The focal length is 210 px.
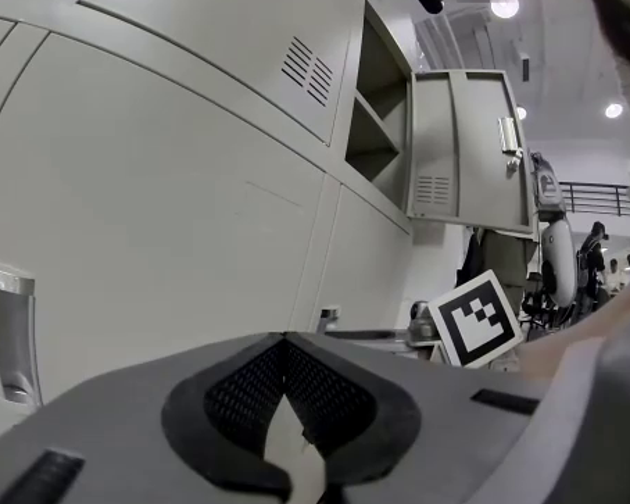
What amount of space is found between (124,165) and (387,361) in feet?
0.567

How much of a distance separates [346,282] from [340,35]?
0.347 m

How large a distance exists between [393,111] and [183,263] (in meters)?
0.651

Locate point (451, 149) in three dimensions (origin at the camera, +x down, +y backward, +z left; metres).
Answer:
(-0.218, -0.402, -0.314)

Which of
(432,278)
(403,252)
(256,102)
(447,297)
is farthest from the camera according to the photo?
(432,278)

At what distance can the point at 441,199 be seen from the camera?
1.338ft

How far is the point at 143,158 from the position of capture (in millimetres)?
92

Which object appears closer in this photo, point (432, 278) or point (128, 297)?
point (128, 297)

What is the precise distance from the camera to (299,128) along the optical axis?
179mm

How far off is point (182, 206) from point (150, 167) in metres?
0.032

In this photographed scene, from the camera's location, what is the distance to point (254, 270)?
0.550ft

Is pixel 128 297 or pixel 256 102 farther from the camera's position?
pixel 256 102

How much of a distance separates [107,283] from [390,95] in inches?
29.27

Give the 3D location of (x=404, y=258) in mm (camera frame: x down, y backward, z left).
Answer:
(17, -435, -188)

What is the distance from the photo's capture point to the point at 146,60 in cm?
7.4

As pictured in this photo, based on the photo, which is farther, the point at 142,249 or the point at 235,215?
the point at 235,215

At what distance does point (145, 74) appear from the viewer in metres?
0.077

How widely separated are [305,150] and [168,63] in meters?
0.140

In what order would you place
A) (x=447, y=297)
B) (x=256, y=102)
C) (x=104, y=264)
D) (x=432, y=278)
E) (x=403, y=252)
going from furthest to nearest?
(x=432, y=278) → (x=403, y=252) → (x=447, y=297) → (x=256, y=102) → (x=104, y=264)

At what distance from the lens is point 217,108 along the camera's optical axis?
0.391 feet

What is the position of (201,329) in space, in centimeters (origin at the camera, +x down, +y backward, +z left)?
(6.1, -14.1, 8.3)

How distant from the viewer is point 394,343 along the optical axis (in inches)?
7.22

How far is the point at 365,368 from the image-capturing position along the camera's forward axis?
0.081 meters
